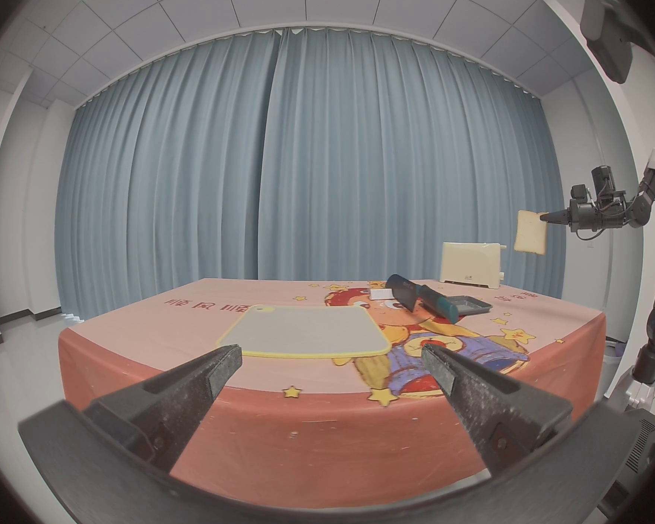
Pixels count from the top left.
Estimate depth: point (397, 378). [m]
0.194
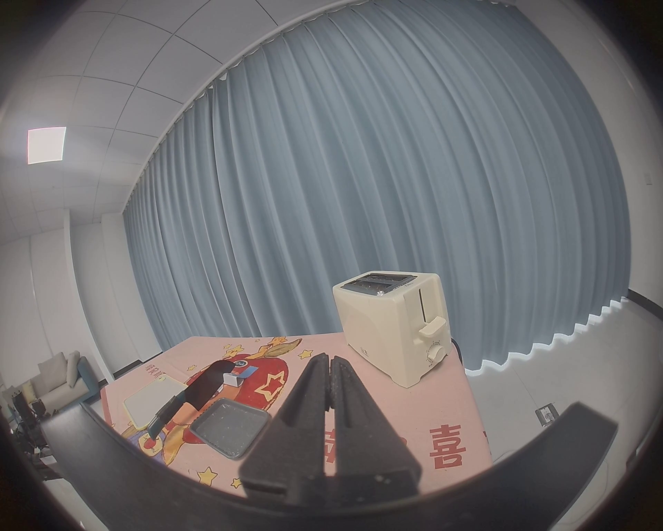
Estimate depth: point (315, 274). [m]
1.056
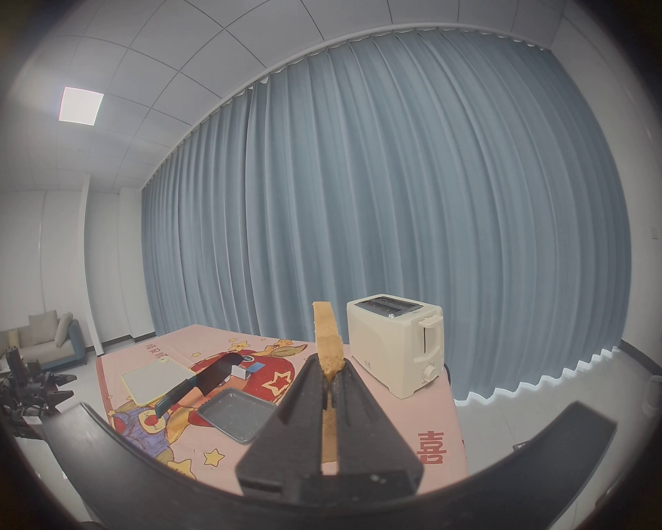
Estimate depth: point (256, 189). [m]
1.222
